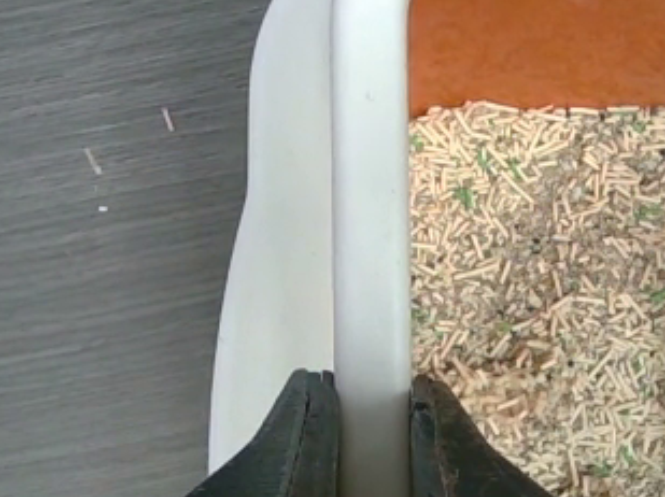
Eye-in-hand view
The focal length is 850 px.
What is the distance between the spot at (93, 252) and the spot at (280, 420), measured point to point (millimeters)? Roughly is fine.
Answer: 209
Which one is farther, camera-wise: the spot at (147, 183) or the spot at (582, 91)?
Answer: spot at (147, 183)
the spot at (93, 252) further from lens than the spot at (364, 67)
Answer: Yes.
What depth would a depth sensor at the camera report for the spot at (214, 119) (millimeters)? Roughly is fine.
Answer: 308
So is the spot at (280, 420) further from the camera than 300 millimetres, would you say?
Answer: No.
